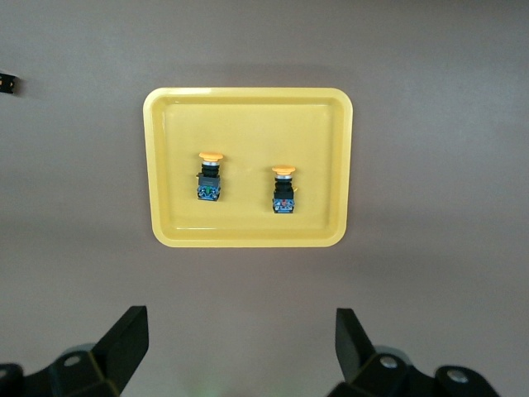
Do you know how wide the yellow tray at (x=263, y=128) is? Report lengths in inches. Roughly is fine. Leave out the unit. 13
